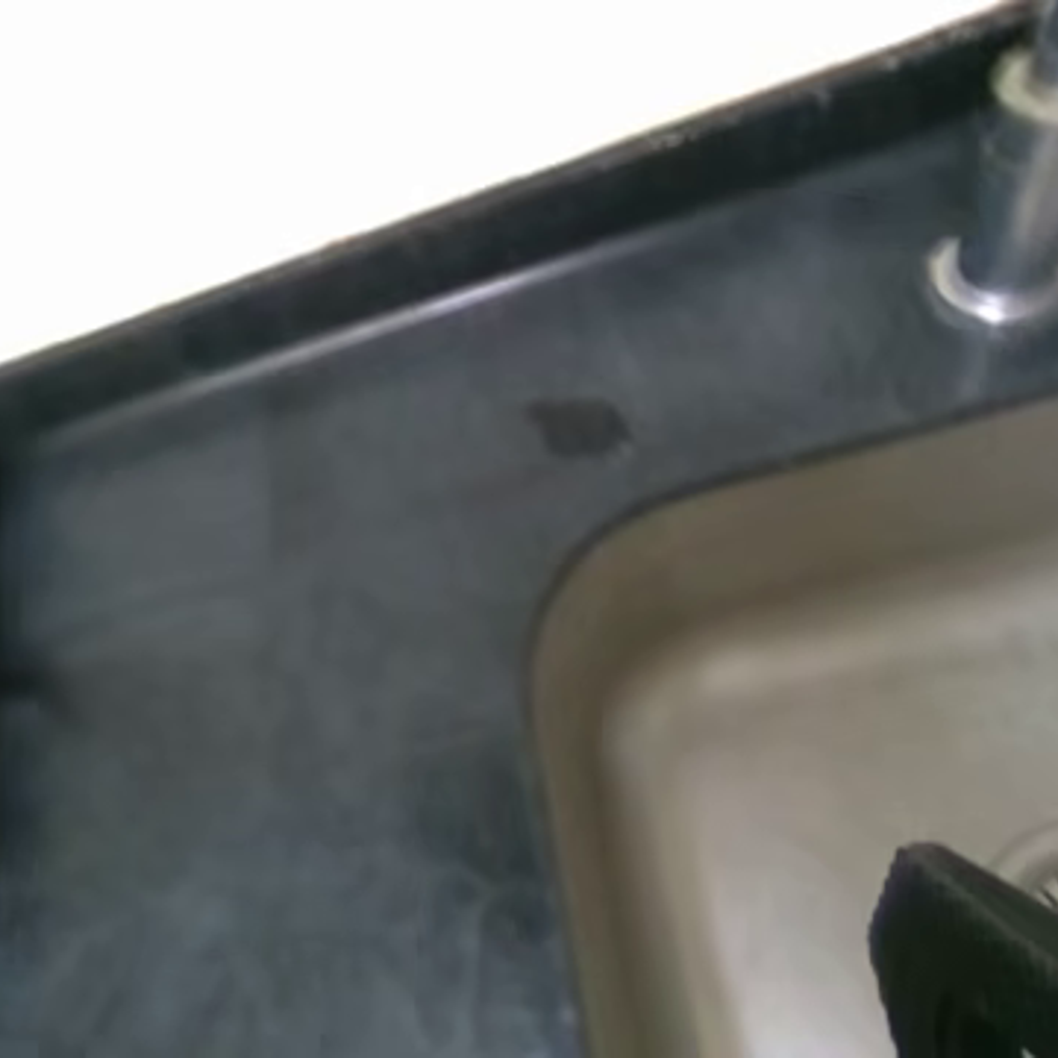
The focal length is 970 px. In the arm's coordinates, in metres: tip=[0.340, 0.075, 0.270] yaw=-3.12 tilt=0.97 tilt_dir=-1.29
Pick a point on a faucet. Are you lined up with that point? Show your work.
Faucet: pixel (1033, 160)
Going straight down, the gripper lands at: (712, 954)
Gap right in the picture ≈ 0.142 m
Gap up in the picture ≈ 0.237 m
Picture right, in the arm's axes = (cos(yaw), sin(yaw)) = (cos(-3.12), sin(-3.12)) = (-1.000, -0.022)
Picture up, in the arm's axes = (-sin(yaw), cos(yaw)) = (0.022, -1.000)
Move = gap right × picture right + gap up × picture up = 0.142 × (-1.000, -0.022) + 0.237 × (0.022, -1.000) = (-0.137, -0.240) m
New position = tip + move = (0.340, 0.075) + (-0.137, -0.240) = (0.203, -0.165) m
Length of the move = √((-0.137)² + (-0.240)²) = 0.276 m
Lined up (within 0.02 m)? 0.276 ≥ 0.02, so no
